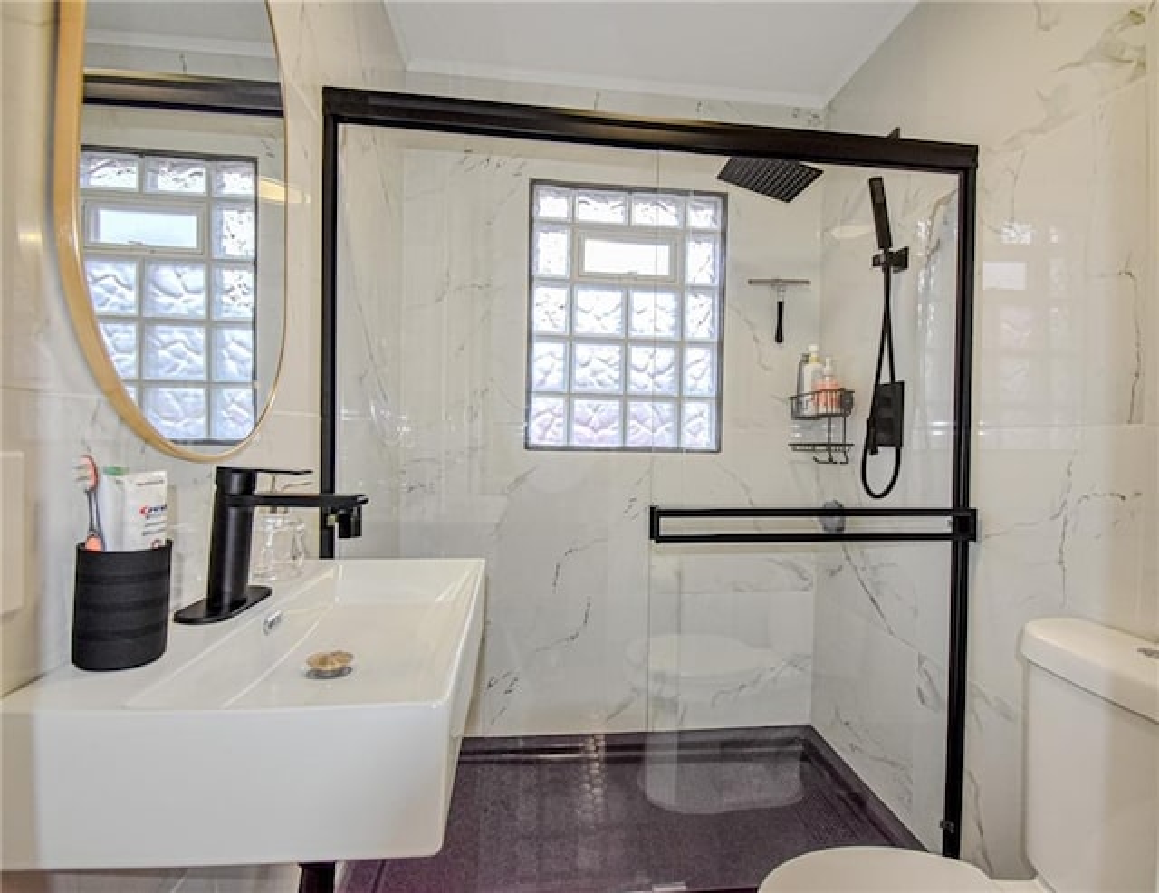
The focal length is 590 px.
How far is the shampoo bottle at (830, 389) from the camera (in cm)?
206.2
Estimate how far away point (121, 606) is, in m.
0.576
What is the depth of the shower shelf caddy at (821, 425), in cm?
207.6
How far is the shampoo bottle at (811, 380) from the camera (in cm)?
211.5
